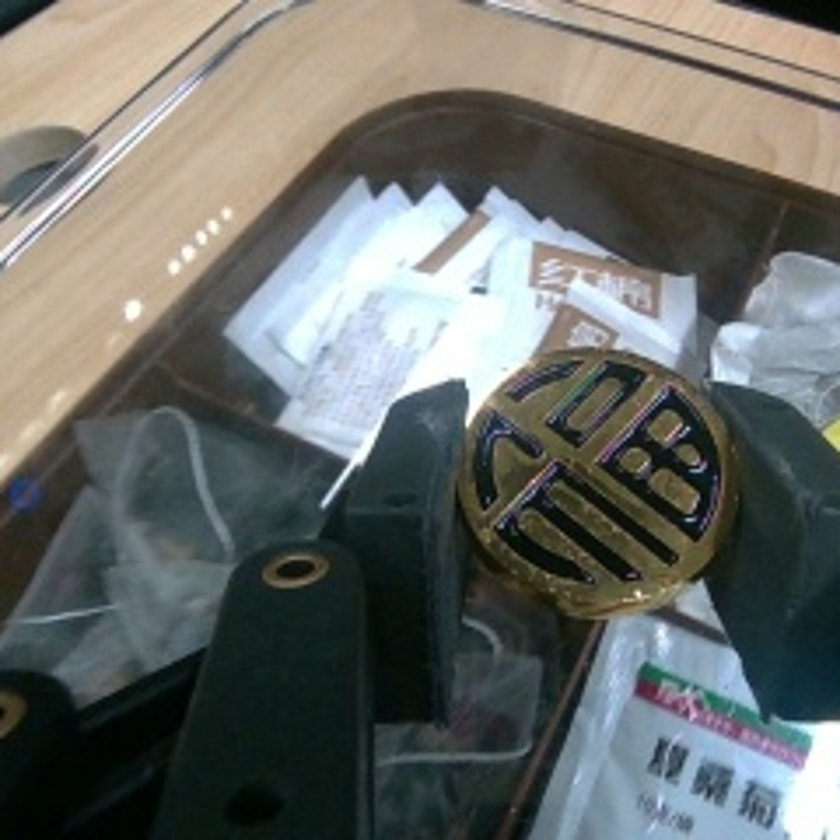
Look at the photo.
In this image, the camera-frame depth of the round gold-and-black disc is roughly 9.0 cm.
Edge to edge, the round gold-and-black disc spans 3.2 cm.
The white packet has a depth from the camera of 14.7 cm.
